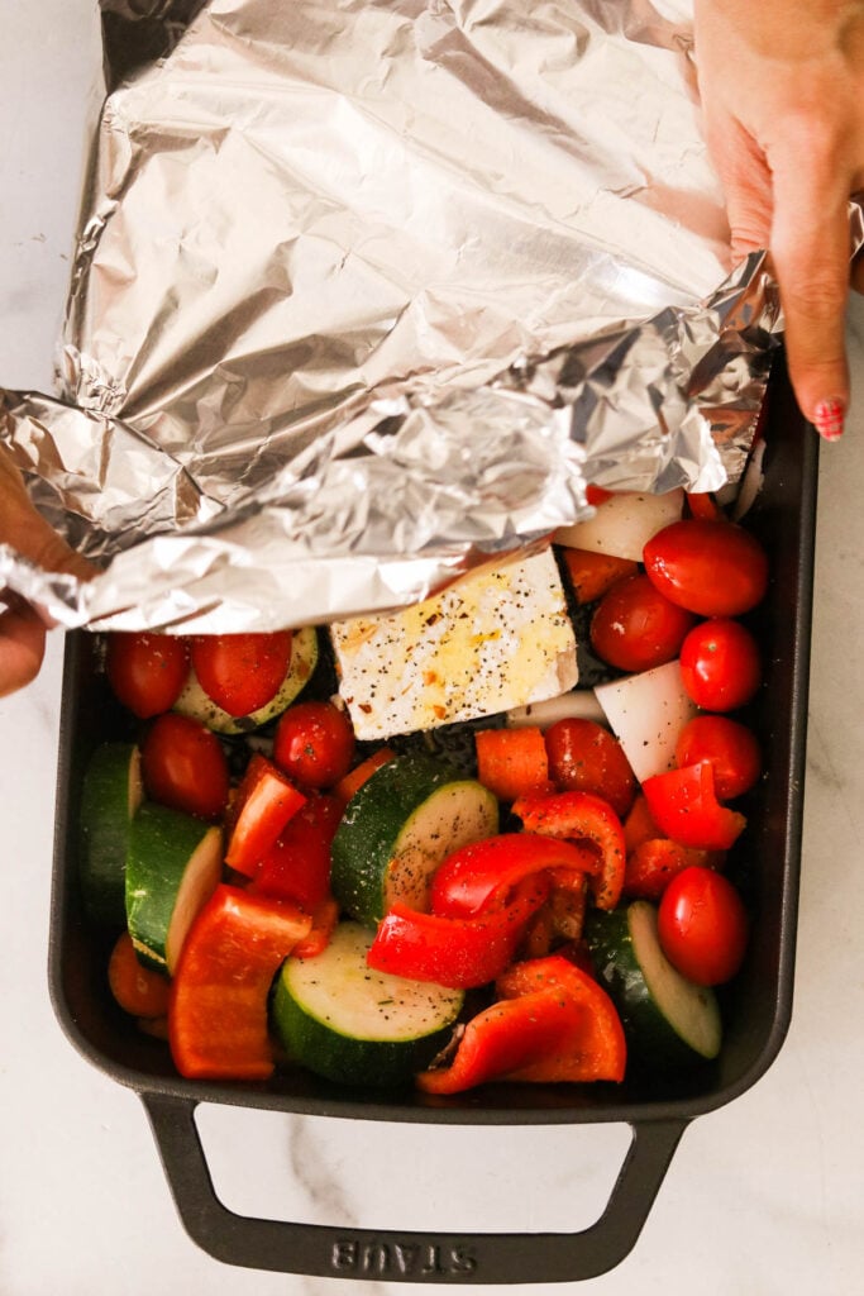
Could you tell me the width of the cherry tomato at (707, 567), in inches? 1.0
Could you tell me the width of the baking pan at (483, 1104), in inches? 8.4
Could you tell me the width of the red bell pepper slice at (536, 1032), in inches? 1.3
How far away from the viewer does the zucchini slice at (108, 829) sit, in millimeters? 510
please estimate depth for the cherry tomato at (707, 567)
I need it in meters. 0.511
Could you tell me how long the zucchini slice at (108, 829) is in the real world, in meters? 0.051
